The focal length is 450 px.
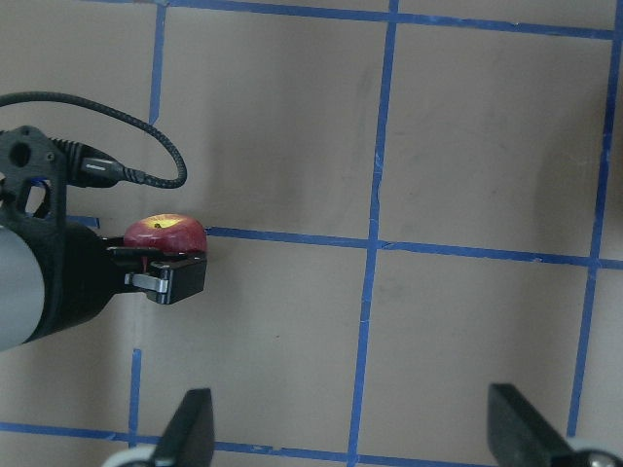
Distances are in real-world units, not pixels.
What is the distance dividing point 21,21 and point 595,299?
684 millimetres

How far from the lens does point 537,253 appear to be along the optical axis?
0.486m

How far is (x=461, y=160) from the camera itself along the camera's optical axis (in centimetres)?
48.1

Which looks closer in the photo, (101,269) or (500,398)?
(500,398)

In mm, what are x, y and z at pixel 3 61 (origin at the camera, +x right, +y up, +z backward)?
(-333, 185, -482)

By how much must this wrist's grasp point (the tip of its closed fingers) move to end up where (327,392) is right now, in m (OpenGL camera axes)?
(0.004, -0.118, -0.340)

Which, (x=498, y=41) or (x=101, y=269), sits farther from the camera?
(x=498, y=41)

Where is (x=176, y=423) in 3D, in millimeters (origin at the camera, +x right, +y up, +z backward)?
(-37, -52, -123)

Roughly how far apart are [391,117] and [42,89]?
0.375 m

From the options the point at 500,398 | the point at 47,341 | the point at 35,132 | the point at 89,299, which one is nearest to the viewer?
the point at 500,398

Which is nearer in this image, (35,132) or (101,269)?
(35,132)

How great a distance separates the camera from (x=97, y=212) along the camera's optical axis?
49.2cm

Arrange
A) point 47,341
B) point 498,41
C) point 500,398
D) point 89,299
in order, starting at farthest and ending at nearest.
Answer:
point 47,341 → point 498,41 → point 89,299 → point 500,398

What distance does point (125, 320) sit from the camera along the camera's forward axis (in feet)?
1.637

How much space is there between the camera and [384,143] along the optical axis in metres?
0.481

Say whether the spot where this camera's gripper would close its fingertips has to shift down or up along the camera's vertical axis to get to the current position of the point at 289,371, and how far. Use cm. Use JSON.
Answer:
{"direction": "down", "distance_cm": 9.4}

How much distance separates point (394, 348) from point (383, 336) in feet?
0.062

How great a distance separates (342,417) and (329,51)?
398 millimetres

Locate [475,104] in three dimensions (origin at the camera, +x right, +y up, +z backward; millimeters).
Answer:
(170, 136, -476)

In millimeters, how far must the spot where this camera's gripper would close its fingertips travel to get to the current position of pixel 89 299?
219

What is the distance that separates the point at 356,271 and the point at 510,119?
22.9cm

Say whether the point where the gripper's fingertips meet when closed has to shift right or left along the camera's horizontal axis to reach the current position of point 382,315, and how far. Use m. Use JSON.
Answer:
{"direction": "right", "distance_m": 0.063}

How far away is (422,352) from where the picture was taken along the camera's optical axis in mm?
496

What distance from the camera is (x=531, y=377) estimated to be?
1.625 feet

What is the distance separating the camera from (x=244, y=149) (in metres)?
0.484

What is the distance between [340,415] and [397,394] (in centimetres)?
6.8

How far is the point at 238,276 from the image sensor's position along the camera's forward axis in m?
0.493
